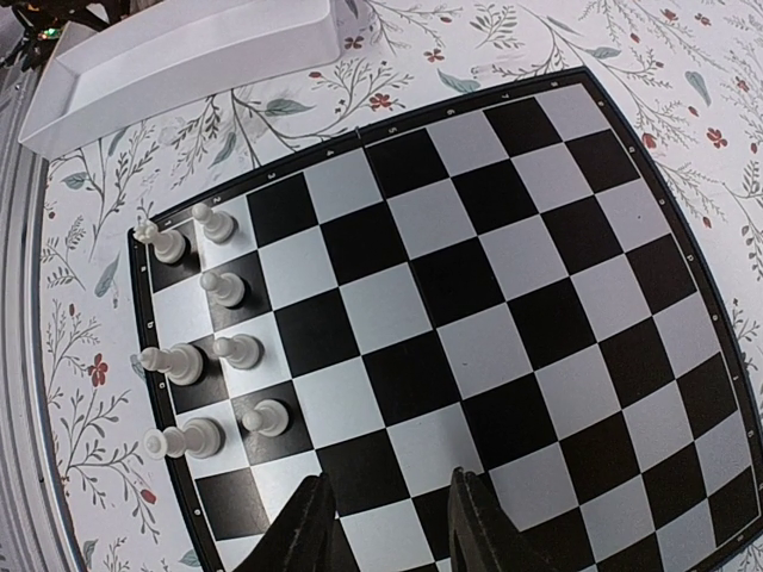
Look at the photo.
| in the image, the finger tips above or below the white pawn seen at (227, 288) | below |
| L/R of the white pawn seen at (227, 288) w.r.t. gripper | left |
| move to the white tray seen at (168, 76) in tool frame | left 137 millimeters, up 116 millimeters, forward 185 millimeters |
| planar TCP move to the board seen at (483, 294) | right 41 millimeters, up 12 millimeters |
